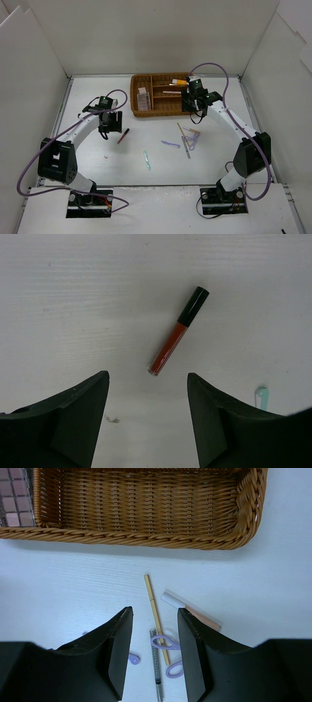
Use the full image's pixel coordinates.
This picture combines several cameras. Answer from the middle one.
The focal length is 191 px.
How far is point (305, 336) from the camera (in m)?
0.221
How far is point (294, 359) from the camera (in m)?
0.235
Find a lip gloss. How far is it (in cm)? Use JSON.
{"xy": [178, 331], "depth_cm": 19.2}
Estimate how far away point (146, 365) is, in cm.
21.8
